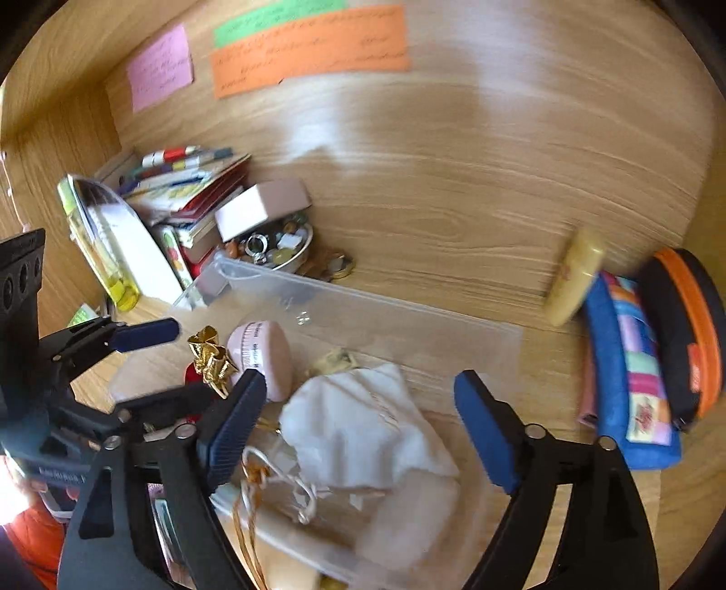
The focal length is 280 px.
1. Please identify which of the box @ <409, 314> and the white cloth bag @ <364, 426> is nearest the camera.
the white cloth bag
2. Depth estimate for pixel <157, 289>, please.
about 30.3 centimeters
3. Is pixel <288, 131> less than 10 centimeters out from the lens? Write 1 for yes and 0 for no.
0
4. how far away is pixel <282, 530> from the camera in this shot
about 11.8 centimeters
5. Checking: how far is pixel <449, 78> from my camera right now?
about 16.0 centimeters
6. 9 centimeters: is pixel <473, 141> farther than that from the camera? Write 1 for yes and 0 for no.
1
